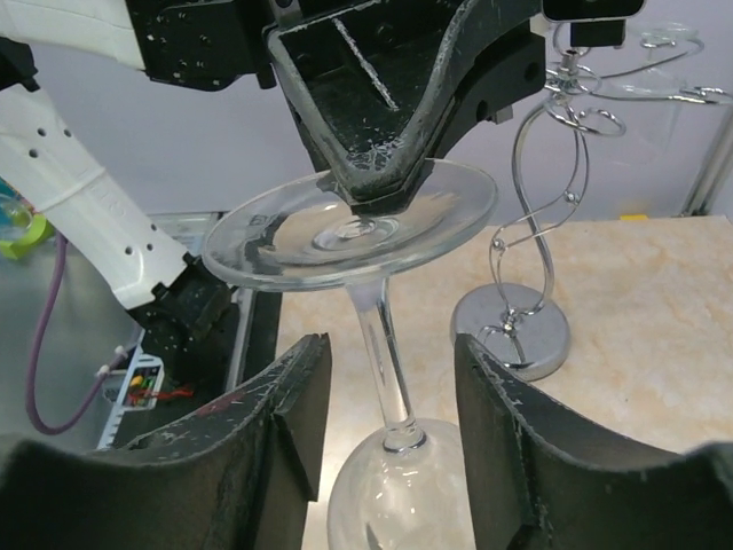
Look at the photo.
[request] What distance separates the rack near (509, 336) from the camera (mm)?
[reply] 586 mm.
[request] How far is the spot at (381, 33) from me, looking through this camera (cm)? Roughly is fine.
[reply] 17 cm.
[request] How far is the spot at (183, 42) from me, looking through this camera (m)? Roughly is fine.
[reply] 0.26 m.
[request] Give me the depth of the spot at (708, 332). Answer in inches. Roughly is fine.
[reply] 23 in.
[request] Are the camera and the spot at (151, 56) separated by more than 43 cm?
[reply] Nope.
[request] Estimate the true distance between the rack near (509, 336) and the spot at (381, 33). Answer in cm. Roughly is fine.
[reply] 48 cm.
